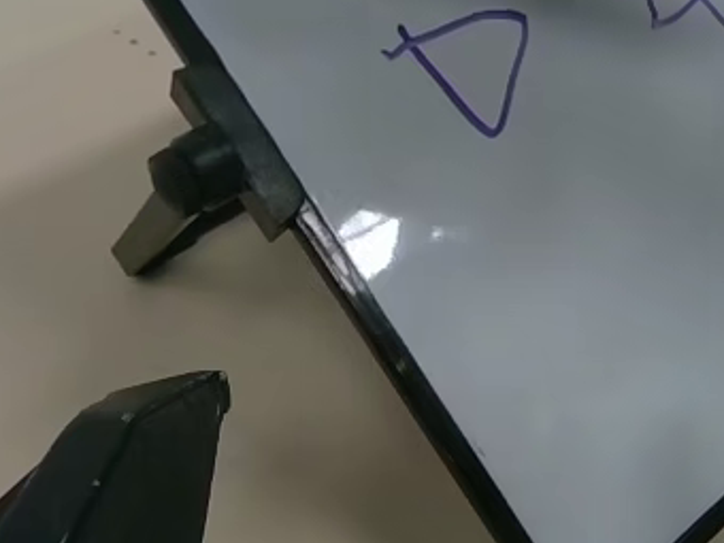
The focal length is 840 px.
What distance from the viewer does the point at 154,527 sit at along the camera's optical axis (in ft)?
0.258

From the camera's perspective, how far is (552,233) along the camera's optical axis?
0.163 m

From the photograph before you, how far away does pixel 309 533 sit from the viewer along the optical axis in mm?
163

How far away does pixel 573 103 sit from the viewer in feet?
0.570

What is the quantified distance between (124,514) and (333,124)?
0.099 m

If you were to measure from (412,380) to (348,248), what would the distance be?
0.026m

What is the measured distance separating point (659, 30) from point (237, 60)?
0.312 ft

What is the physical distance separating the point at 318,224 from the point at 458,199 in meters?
0.028

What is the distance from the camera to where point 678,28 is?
0.617ft

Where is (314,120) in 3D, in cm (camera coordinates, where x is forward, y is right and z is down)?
(15.6, -0.8, -2.7)

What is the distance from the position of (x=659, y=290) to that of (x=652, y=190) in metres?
0.022

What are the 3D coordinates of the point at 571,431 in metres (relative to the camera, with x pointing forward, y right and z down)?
(0.149, 0.038, 0.029)

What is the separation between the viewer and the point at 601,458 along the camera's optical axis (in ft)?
0.488

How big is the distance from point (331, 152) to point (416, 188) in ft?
0.056

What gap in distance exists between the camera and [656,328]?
162 mm

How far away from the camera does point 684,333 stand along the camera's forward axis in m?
0.163

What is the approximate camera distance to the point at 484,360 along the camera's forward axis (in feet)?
0.491

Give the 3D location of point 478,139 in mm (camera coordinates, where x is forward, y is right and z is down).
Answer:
(165, 23, -26)
